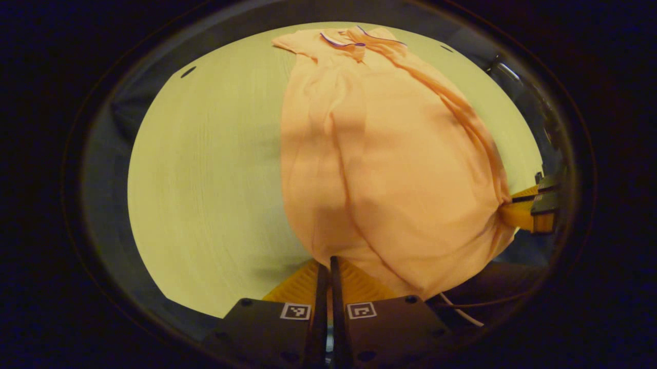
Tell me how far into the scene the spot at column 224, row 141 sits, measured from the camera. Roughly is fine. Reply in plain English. The depth of the spot at column 224, row 141 is 17 cm.
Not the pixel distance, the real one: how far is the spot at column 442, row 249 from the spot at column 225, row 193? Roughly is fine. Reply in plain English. A string stretched from the spot at column 442, row 249 to the spot at column 225, row 193 would measure 25 cm.
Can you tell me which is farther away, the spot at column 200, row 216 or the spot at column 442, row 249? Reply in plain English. Between the spot at column 200, row 216 and the spot at column 442, row 249, the object deeper in the scene is the spot at column 200, row 216.
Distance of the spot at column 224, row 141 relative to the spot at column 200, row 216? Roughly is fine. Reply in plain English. The spot at column 200, row 216 and the spot at column 224, row 141 sit about 11 cm from each other.
